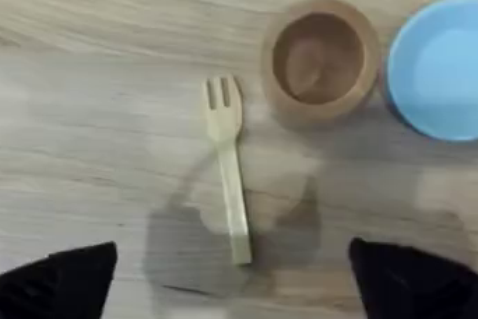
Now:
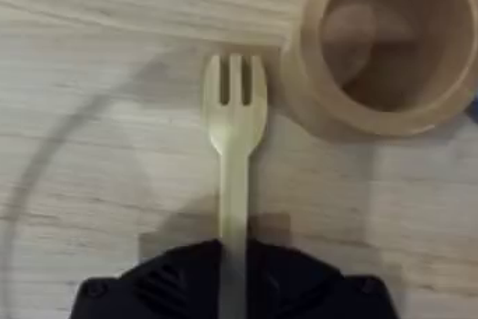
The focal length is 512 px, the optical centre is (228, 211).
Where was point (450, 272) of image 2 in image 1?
[381, 224]
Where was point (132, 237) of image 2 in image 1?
[163, 194]
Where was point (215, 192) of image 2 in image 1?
[216, 165]
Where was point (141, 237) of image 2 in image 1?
[170, 195]
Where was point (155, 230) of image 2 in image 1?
[179, 190]
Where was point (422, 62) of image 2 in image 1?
[345, 76]
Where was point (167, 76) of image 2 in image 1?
[189, 88]
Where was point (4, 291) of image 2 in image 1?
[77, 229]
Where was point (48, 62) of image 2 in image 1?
[113, 79]
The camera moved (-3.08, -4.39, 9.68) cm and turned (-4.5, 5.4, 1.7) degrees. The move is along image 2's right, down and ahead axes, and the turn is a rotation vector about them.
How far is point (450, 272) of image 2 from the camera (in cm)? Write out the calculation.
Same point in image 1: (381, 224)
Lens distortion: small
With the camera's turn undone = (381, 224) rotated by (4.5, -5.4, -1.7) degrees = (330, 180)
Shift in x = 330 - 450 = -120 px
Pixels from centre = 330 - 228 = 102 px
Depth = (focal length * move right - pixels from centre * move ahead) / shift = (512 * (-3.08) - 102 * 9.68) / (-120) = (-1576.96 - 987.36) / (-120) = -2564.32 / (-120) = 21.4 cm
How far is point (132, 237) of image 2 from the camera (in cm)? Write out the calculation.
Same point in image 1: (163, 194)
Lens distortion: small
With the camera's turn undone = (163, 194) rotated by (4.5, -5.4, -1.7) degrees = (112, 156)
Shift in y = 156 - 237 = -81 px
Pixels from centre = 156 - 211 = -55 px
Depth = (focal length * move down - pixels from centre * move ahead) / shift = (512 * (-4.39) - (-55) * 9.68) / (-81) = (-2247.68 - (-532.4)) / (-81) = -1715.28 / (-81) = 21.2 cm
